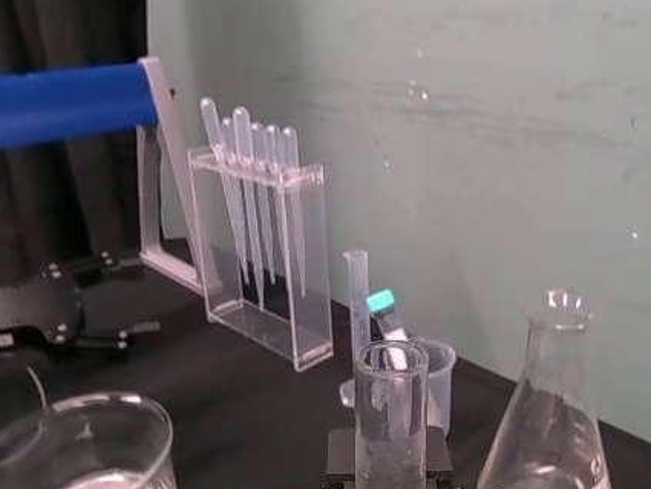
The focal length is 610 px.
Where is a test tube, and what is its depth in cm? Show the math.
Pixel: (391, 393)
Opposite edges: (356, 455), (425, 455)
Size in the image = 425 - 356 = 69 px
Actual size ≈ 1.7 cm
Distance = focal length * actual size / size in the image = 610 * 1.7 / 69 = 15.0 cm
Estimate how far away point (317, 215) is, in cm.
55.4
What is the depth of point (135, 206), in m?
1.044
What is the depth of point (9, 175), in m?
1.093
